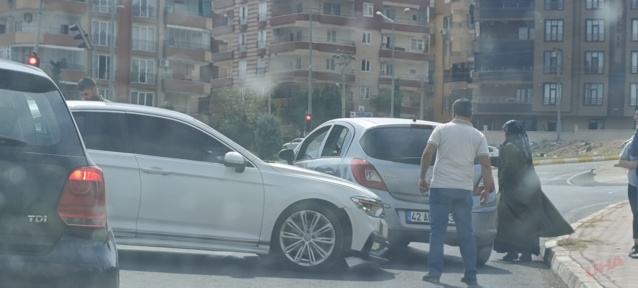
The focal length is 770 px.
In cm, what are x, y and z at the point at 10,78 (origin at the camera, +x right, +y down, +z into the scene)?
(-146, -31, 366)

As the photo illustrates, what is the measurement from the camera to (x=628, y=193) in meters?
9.01

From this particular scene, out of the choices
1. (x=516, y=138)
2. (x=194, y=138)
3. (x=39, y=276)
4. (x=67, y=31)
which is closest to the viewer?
(x=39, y=276)

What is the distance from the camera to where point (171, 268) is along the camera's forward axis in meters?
7.57

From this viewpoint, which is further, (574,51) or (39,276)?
(574,51)

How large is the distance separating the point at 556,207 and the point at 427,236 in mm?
9409

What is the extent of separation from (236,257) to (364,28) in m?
71.2

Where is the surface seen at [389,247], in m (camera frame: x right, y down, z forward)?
(0.79, 1.15, 8.63)

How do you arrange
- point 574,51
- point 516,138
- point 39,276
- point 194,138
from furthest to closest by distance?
point 574,51
point 516,138
point 194,138
point 39,276

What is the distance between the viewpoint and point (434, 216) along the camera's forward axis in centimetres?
731

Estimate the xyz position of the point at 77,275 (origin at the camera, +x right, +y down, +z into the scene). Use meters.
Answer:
(-1.08, 0.59, 3.48)

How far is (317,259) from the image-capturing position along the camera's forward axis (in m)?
7.68

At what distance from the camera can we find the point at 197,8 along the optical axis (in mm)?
68750

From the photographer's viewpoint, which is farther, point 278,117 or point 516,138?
point 278,117

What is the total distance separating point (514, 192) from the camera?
934 centimetres

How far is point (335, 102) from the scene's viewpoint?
73.2 m

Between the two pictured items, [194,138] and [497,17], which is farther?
[497,17]

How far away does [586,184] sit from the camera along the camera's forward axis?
25.3m

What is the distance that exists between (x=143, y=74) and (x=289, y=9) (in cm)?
1803

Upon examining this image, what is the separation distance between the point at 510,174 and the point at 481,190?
74cm

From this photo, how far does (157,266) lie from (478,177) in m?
3.61

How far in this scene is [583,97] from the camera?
73.9m

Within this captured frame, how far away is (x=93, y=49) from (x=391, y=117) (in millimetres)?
25441
